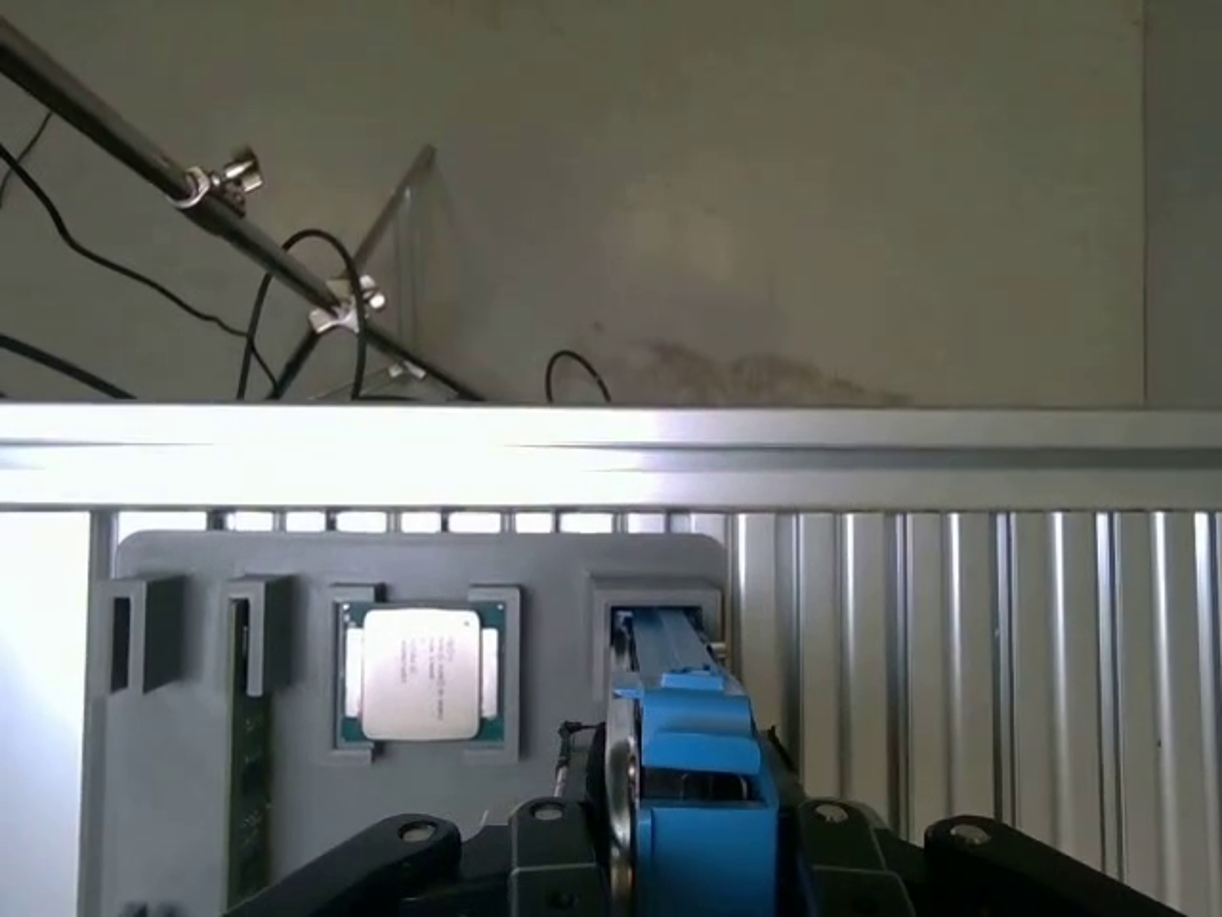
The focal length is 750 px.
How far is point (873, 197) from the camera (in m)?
1.154
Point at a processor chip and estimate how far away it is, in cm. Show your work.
Position in the image: (422, 682)
Opposite edges: (421, 608), (421, 740)
Size in pixels = 740 - 608 = 132 px
True size ≈ 4.3 cm
Distance from the camera = focal length · true size / size in pixels = 750 · 4.3 / 132 = 24.4 cm
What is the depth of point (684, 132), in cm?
114.0
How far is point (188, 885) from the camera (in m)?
0.247
